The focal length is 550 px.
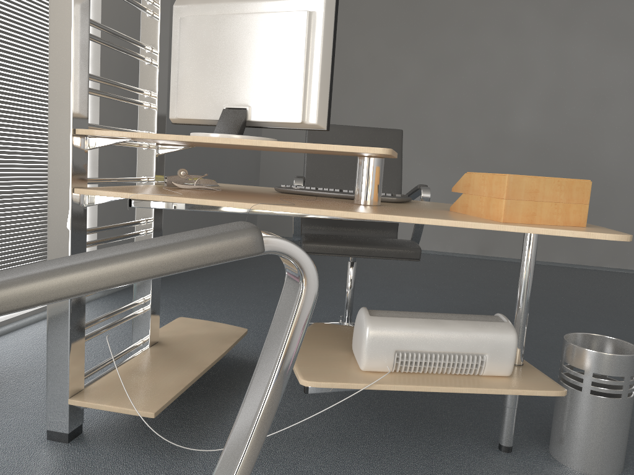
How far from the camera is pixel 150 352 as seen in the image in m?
1.95

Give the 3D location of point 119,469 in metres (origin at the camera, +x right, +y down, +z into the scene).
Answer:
(-0.52, 0.62, 1.46)

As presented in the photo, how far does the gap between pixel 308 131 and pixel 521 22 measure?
3751 mm

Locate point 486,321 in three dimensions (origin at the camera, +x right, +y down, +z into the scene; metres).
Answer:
(0.48, 0.24, 1.57)

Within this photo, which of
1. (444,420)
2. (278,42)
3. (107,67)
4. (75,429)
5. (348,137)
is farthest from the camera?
(107,67)

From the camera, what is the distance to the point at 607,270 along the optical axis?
5.49 m

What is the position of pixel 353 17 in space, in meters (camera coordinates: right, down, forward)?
(0.38, -2.29, 5.71)

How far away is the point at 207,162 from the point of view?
460 cm

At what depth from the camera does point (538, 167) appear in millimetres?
5532

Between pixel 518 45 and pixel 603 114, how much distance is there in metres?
1.07

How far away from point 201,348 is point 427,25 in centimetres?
465

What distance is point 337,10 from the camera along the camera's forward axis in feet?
4.83

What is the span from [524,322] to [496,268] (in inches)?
144

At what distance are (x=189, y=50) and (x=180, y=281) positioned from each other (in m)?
2.35

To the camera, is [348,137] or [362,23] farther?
[362,23]

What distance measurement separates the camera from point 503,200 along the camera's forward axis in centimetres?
132

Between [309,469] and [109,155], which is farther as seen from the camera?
[109,155]

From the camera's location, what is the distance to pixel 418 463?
1.59 meters

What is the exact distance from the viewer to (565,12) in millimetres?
5325

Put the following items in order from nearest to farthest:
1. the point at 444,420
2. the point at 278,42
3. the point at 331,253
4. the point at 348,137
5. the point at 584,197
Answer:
the point at 584,197
the point at 278,42
the point at 444,420
the point at 331,253
the point at 348,137

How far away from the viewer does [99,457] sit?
4.94 ft

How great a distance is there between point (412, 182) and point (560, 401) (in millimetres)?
4266

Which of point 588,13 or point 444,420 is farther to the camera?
point 588,13
